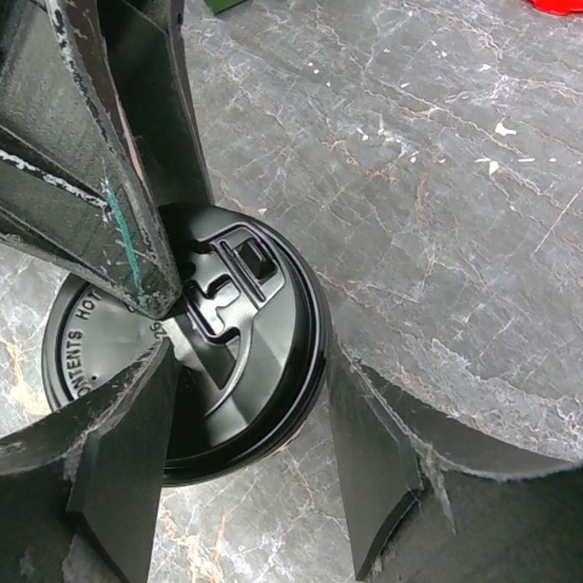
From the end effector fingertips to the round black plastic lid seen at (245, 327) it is 0.3 inches.
